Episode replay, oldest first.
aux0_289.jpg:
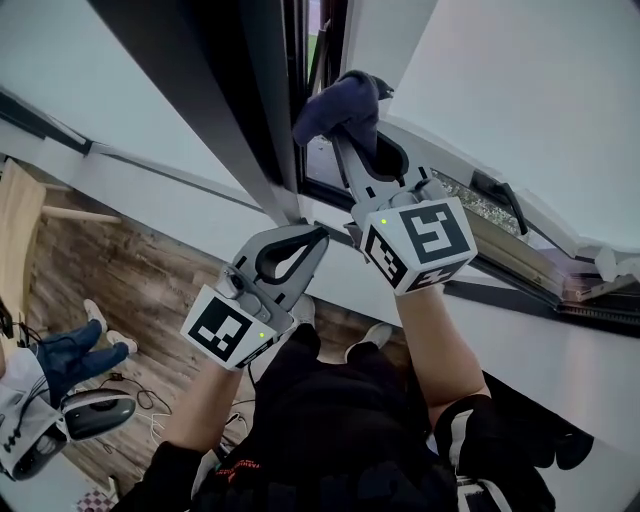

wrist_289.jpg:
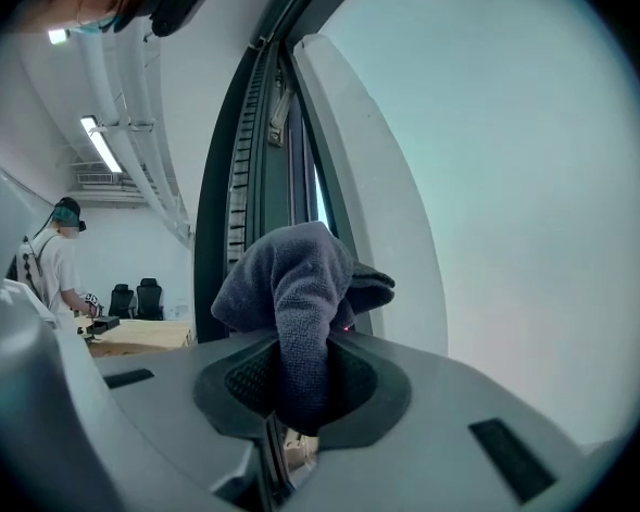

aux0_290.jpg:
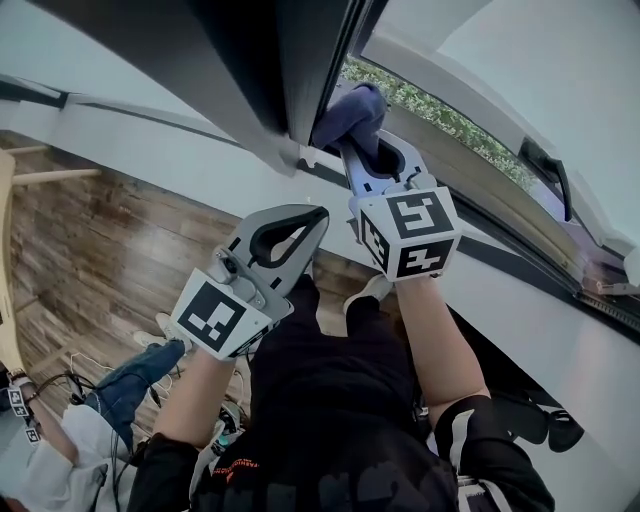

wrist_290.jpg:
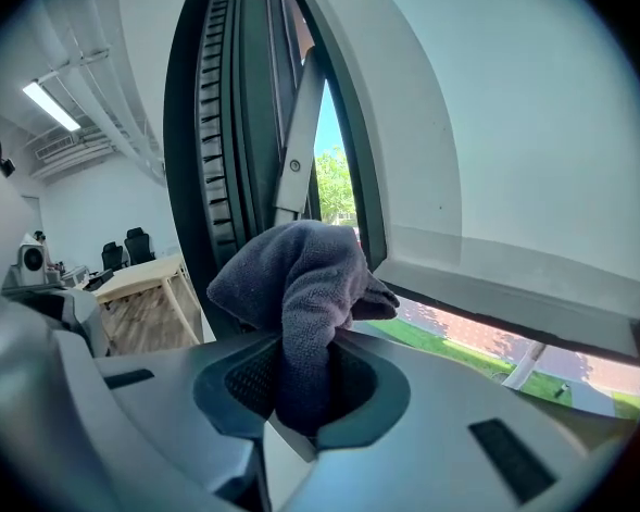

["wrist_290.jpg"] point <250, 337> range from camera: 7.9 centimetres
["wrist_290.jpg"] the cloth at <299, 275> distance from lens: 9.5 centimetres
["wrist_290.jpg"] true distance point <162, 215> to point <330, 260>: 393.2 centimetres
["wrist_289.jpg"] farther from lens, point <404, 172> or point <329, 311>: Point <404, 172>
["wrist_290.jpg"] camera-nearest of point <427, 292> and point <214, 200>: Point <214, 200>
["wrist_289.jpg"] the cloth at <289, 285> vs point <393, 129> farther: Point <393, 129>
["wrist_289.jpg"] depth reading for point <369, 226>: 20.3 centimetres
